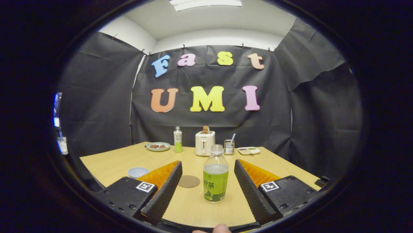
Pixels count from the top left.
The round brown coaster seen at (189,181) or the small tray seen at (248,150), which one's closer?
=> round brown coaster
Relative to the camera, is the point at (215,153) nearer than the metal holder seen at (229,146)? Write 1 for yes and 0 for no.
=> 1
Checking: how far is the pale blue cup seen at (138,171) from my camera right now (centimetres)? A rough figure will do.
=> 25
